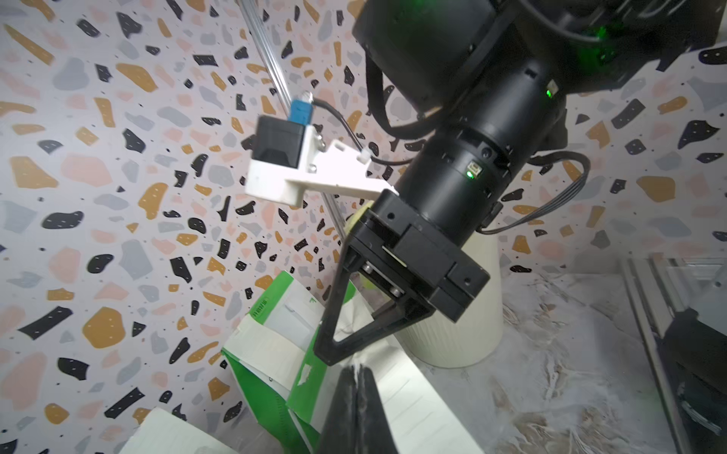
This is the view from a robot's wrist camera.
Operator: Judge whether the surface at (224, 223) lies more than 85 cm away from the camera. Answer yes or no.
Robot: No.
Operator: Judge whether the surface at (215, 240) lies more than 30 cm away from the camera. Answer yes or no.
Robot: Yes.
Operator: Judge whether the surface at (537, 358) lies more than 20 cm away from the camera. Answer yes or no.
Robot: Yes.
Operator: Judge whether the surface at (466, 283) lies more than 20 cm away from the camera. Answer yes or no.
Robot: No.
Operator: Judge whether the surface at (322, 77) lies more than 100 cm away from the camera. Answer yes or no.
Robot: No.
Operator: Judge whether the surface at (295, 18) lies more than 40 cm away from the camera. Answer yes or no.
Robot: Yes.
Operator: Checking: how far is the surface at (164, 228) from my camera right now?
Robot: About 53 cm.
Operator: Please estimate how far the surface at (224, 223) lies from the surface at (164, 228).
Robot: About 12 cm.
